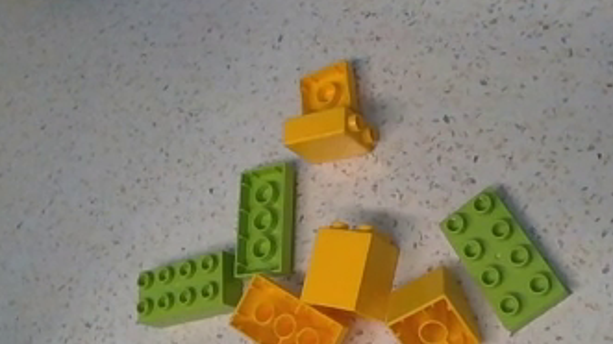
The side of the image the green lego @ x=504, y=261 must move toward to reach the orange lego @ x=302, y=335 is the left.
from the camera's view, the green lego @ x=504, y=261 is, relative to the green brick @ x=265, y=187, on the right.
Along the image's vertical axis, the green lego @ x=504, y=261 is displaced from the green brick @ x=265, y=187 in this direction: down.
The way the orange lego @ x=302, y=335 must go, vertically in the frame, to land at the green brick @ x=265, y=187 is up.
